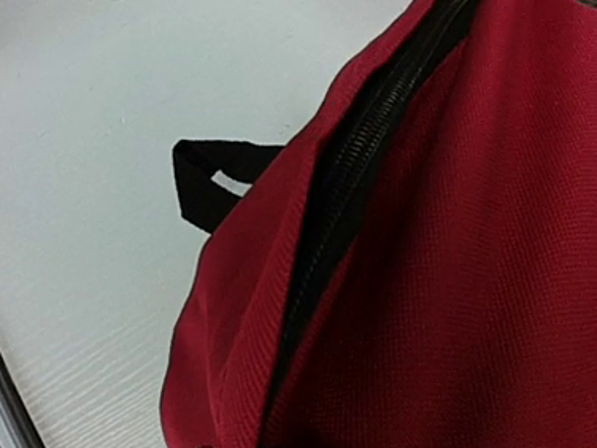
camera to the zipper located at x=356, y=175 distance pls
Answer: 0.121 m
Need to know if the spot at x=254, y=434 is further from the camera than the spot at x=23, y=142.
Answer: no
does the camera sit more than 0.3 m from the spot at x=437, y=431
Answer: no
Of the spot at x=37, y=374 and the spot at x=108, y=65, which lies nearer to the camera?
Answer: the spot at x=37, y=374
